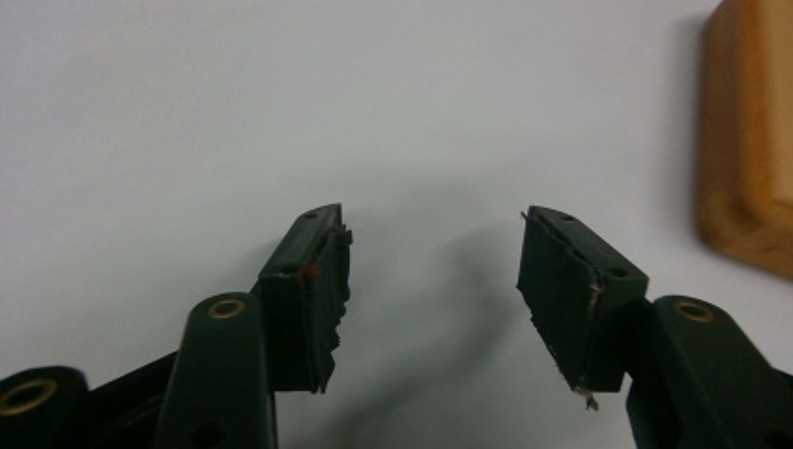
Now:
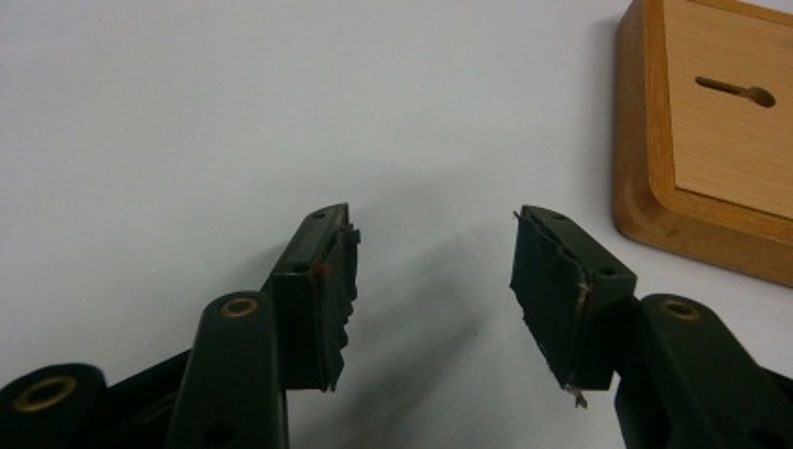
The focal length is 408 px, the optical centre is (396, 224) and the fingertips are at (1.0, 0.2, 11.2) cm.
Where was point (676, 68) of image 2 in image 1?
[778, 69]
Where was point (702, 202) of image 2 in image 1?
out of view
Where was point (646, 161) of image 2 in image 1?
[738, 170]
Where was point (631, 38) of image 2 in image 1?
[720, 37]
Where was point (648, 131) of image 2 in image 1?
[740, 137]
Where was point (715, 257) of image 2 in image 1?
out of view
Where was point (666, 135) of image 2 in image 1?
[764, 142]
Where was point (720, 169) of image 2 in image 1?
out of view
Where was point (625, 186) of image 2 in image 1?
[711, 195]
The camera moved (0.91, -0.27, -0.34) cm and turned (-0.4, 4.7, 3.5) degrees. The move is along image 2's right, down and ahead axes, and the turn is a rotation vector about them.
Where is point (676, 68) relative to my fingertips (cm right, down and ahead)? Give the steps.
Same point in image 1: (778, 69)
Lens distortion: small
With the camera's turn undone = (778, 69) rotated by (0.4, -4.7, -3.5) degrees = (711, 56)
Shift in x = 711 - 676 = 35 px
Pixels from centre = 711 - 396 = 315 px
Depth = (focal length * move right - pixels from centre * move ahead) / shift = (408 * 0.91 - 315 * (-0.34)) / 35 = (371.28 - (-107.1)) / 35 = 478.38 / 35 = 13.7 cm
Right of the camera = (x - centre x) * depth / focal length = (676 - 396) * 13.7 / 408 = 9.4 cm
Down from the camera = (y - centre y) * depth / focal length = (68 - 224) * 13.7 / 408 = -5.2 cm
From the fingertips = (right, down, depth) - fingertips = (9.4, -5.2, 13.7) - (1.0, 0.2, 11.2) = (8.4, -5.4, 2.5) cm
Between the fingers? no
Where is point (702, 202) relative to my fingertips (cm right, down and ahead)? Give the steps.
Same point in image 1: out of view, so can't triangulate
Depth ≈ 11.8 cm
Right of the camera ≈ 9.0 cm
Down from the camera ≈ -0.6 cm
From the fingertips = (right, down, depth) - fingertips = (9.0, -0.6, 11.8) - (1.0, 0.2, 11.2) = (8.0, -0.8, 0.6) cm
Between the fingers? no
